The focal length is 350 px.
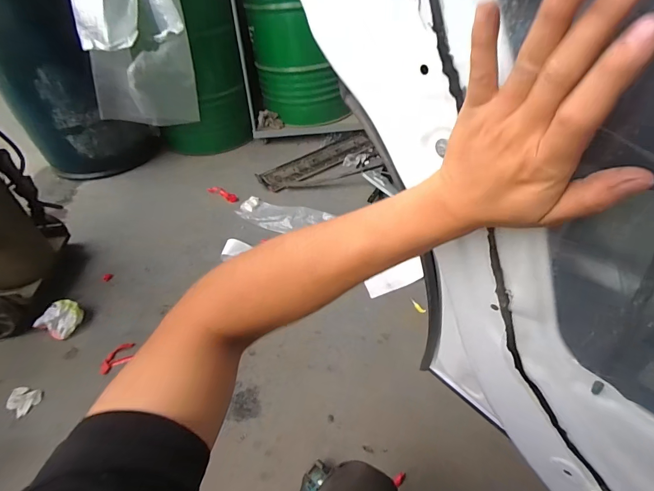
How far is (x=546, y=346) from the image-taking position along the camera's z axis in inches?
12.94

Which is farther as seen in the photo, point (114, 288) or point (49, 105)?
point (49, 105)

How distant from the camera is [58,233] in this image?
53.04 inches

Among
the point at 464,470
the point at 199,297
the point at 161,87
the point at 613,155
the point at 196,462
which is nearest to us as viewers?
the point at 613,155

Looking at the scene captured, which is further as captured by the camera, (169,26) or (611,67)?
(169,26)

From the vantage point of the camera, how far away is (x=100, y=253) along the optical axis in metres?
1.41

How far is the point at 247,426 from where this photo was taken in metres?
0.94

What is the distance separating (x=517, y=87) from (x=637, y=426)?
31.1 cm

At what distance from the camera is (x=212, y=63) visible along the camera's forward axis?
1698 mm

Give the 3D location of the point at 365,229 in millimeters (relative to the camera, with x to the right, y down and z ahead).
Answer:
(30, -12, 276)

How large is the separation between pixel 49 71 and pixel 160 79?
0.44 m

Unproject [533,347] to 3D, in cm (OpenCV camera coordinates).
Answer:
(19.7, 9.7, 33.7)

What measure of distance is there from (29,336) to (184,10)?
137.9 centimetres

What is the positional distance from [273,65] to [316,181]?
2.762 feet

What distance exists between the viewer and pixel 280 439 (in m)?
0.92

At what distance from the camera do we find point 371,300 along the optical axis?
4.047ft

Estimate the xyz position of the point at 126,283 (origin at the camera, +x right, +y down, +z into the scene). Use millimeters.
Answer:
(-740, 141, 1320)

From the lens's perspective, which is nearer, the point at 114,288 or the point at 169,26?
the point at 114,288

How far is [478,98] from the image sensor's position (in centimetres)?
21.8

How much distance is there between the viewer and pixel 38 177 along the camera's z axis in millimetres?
1837

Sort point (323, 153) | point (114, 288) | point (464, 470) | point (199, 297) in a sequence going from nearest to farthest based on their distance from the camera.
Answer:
point (199, 297)
point (464, 470)
point (114, 288)
point (323, 153)

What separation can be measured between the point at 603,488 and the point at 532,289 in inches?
9.04

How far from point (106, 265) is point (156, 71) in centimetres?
88.0
